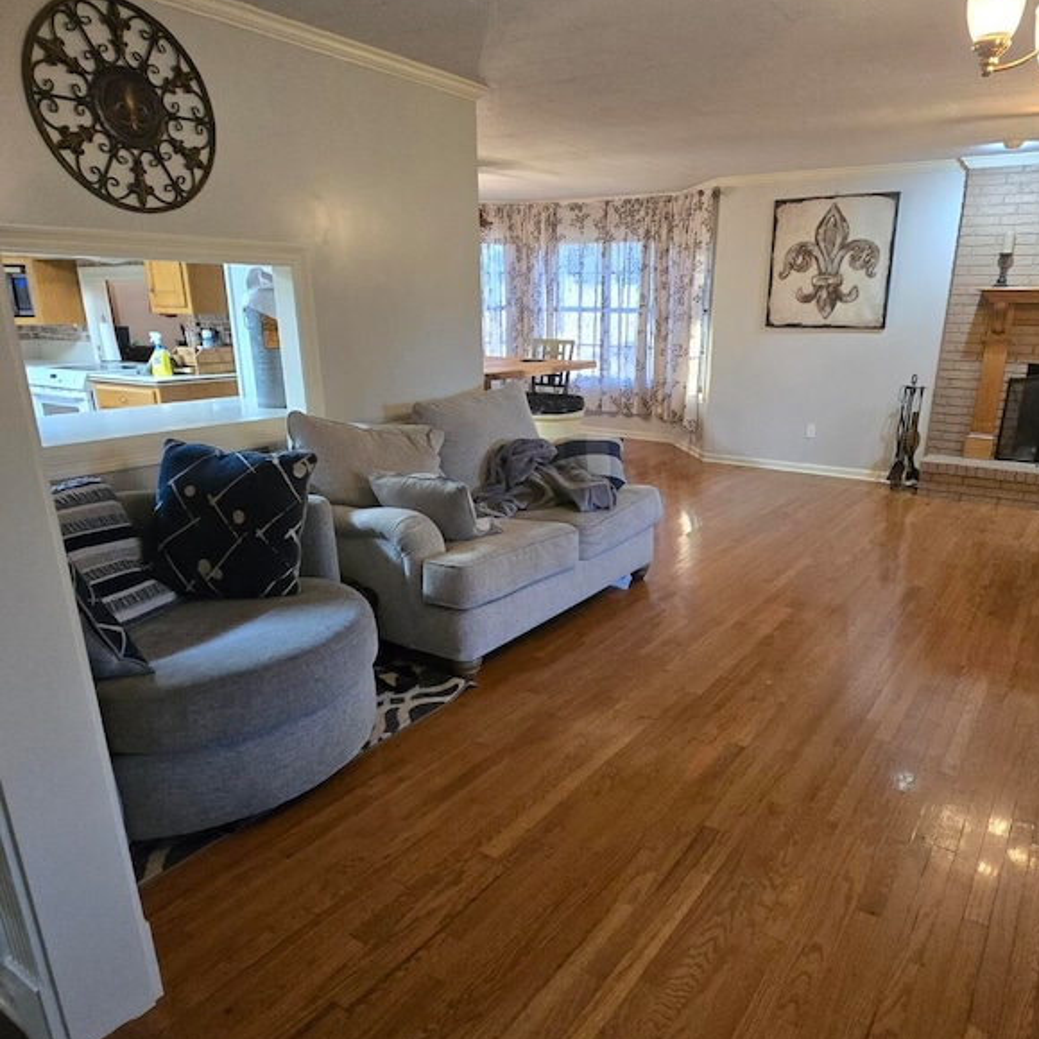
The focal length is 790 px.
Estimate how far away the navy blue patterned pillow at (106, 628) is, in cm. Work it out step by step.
Edge pixels: (69, 563), (143, 675)
Actual size ~ 32.8 cm
Size in pixels = sqrt((143 - 69)**2 + (675 - 563)**2) = 134 px
Depth = focal length * actual size / size in pixels = 790 * 32.8 / 134 = 193.4 cm
